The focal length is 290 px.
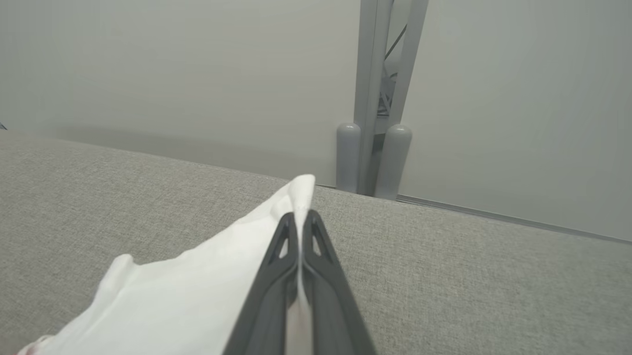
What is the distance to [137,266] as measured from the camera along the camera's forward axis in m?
0.171

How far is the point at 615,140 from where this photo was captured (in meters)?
0.361

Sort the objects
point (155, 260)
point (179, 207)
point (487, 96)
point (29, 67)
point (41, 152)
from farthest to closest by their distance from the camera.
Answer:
1. point (29, 67)
2. point (487, 96)
3. point (41, 152)
4. point (179, 207)
5. point (155, 260)

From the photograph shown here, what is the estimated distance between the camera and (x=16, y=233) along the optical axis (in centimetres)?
19.7

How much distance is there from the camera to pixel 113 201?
219 millimetres

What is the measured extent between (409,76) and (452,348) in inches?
13.25

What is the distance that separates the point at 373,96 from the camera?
423mm

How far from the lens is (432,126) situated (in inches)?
17.11

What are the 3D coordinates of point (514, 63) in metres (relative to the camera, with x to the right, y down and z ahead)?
(0.226, -0.131, 0.347)

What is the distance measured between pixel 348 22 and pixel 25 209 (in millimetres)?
384

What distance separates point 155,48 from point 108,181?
13.07 inches

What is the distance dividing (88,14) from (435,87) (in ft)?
1.857

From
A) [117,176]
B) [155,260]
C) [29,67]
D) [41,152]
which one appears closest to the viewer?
[155,260]

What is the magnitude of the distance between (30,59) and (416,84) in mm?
790

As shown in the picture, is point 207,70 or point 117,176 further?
point 207,70

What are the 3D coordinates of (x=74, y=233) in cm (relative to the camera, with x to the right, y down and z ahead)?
(-17.8, 4.1, 19.4)

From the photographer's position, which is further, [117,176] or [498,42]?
[498,42]

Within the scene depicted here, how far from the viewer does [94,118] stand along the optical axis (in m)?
0.645

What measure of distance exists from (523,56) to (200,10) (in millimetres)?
413

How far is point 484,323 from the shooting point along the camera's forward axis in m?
0.150

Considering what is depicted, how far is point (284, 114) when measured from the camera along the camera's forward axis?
1.603ft

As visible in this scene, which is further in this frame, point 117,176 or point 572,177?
point 572,177

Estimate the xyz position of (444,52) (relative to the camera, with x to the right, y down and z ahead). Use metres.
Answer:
(0.153, -0.151, 0.363)
